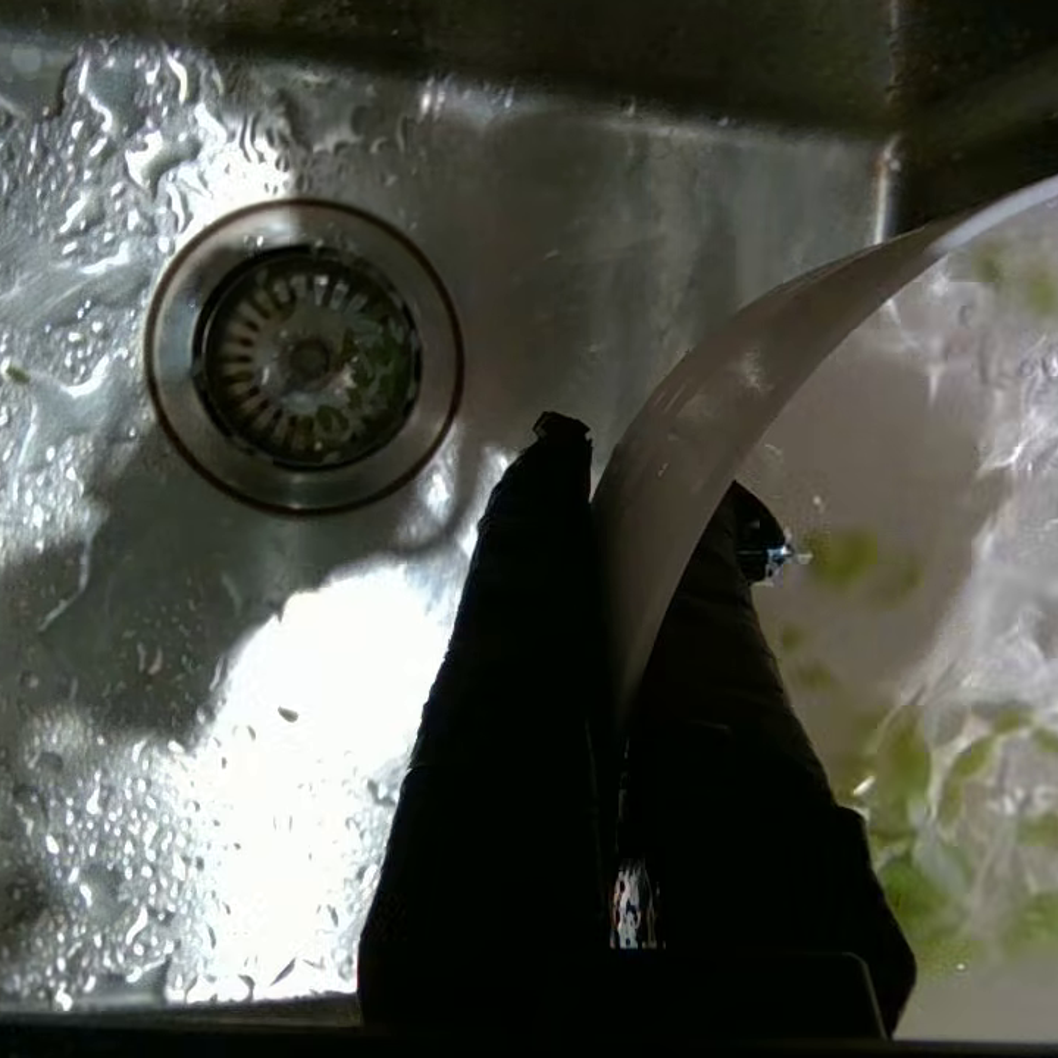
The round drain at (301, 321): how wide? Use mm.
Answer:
Roughly 114 millimetres.
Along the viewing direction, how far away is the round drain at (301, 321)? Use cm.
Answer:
Roughly 35.8 centimetres.
